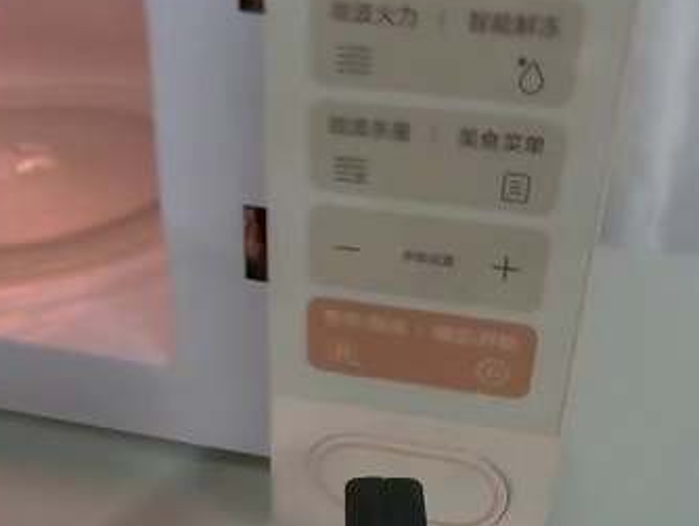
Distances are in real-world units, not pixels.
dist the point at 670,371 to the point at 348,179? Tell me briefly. I'd say 22.6 centimetres.
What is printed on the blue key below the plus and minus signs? That key is orange, not blue, and its Chinese label is too blurry to read fully.
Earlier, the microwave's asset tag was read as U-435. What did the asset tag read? U-435
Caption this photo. Black gripper tip at a microwave's control panel
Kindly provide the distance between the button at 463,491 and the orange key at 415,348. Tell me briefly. Roughly 4.9 centimetres in a straight line.
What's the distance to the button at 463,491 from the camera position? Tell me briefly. Maybe 23.5 centimetres.
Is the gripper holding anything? No, nothing is visible in its grip; its black tip is in front of the microwave's oval button.
